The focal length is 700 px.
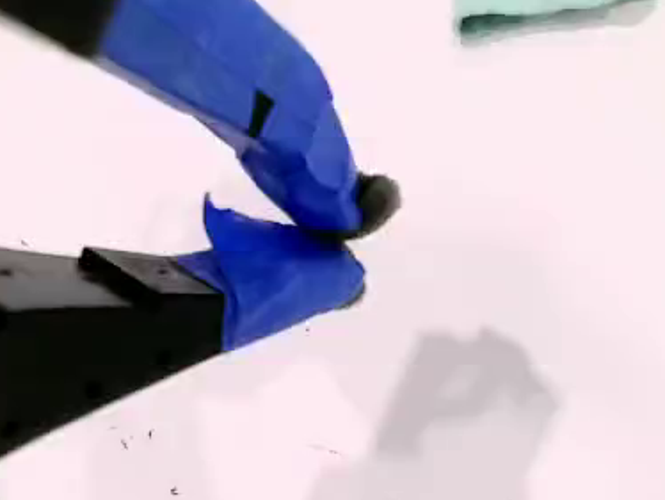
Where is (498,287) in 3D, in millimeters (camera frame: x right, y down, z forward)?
(38, 8, 156)

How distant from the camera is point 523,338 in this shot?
0.149m

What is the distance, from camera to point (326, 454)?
0.180 metres

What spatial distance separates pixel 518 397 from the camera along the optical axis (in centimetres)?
14.7

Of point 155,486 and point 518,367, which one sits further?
point 155,486

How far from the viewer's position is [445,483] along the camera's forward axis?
0.506ft

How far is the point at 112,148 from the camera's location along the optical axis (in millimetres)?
269

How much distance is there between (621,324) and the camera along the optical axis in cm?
13.6

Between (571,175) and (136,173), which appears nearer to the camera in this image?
(571,175)

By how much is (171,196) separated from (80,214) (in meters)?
0.056

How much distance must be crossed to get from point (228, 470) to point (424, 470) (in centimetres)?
6.9

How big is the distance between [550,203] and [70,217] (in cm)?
19.8

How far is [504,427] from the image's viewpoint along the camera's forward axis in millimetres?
148

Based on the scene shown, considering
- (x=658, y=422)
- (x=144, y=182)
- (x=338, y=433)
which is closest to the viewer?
(x=658, y=422)

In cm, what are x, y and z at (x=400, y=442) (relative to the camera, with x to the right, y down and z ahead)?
(1.6, 4.6, 16.5)

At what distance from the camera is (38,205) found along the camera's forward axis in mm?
302

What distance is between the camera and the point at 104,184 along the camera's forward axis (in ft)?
0.884

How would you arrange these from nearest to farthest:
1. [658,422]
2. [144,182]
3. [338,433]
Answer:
1. [658,422]
2. [338,433]
3. [144,182]

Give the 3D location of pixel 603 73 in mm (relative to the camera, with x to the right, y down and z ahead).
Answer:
(58, -38, 149)

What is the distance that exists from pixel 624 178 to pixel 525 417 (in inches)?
2.12

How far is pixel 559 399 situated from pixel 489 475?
23mm

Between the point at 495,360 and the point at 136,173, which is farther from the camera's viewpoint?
the point at 136,173

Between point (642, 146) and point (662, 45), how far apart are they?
2.1 cm
